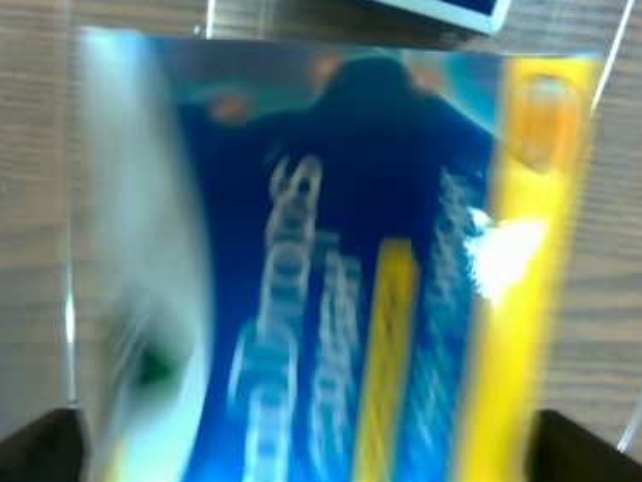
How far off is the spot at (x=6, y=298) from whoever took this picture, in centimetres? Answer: 20.8 centimetres
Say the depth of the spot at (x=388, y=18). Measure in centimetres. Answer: 15.7 centimetres
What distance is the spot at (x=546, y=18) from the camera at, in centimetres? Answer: 15.3 centimetres
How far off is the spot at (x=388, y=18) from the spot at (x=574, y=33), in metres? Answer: 0.050 metres
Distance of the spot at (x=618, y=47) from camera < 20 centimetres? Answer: Yep
